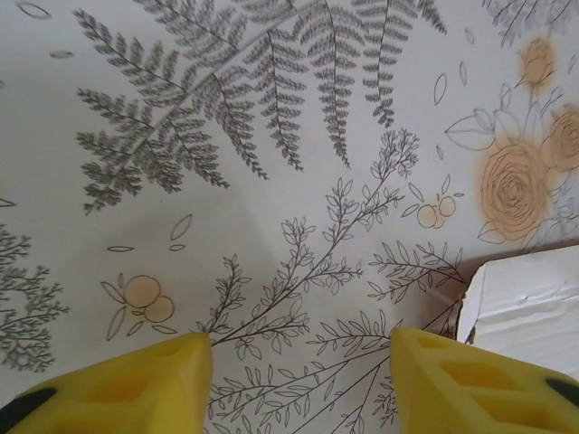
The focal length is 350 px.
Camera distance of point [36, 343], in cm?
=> Close to 9.6 centimeters.
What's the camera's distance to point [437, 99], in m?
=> Somewhere near 0.136 meters.
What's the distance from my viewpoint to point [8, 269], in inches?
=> It's 3.7 inches away.
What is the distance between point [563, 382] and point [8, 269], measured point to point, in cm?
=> Around 12.9 centimeters.
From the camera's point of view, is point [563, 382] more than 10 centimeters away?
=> Nope.
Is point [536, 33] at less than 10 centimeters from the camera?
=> Nope.
